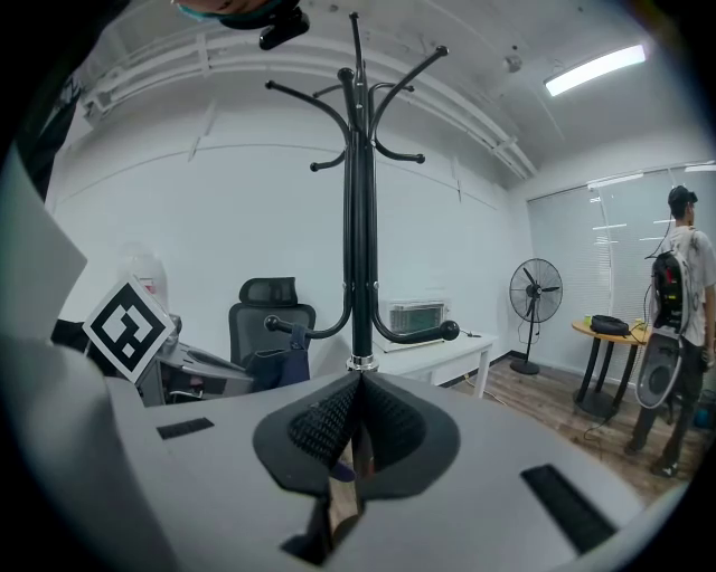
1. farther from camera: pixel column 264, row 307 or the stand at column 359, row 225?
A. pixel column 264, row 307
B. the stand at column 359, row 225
A
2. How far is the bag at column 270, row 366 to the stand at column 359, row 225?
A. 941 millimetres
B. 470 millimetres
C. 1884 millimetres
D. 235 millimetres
D
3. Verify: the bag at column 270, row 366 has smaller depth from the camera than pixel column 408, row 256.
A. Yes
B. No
A
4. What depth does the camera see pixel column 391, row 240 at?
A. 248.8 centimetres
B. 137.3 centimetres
B
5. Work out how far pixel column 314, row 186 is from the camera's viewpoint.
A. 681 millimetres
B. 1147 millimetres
B
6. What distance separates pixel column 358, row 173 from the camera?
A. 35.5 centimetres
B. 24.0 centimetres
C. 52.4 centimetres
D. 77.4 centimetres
B
